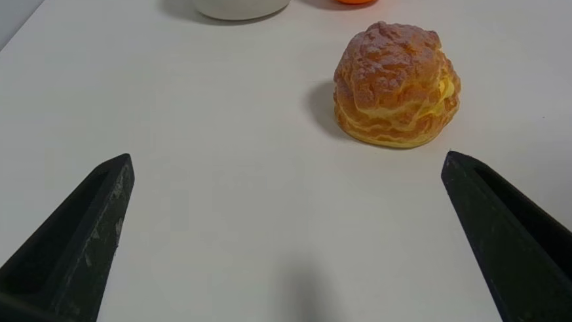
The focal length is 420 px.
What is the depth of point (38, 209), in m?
0.244
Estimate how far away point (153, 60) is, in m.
0.352
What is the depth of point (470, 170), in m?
0.107
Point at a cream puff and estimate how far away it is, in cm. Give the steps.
Pixel: (398, 86)
Edge pixels: (333, 77), (460, 94)
Apparent size = sqrt((460 - 333)^2 + (94 - 77)^2) = 128 px
Real size: about 7.2 cm
Distance from the camera = focal length * real size / apparent size = 420 * 7.2 / 128 = 23.6 cm
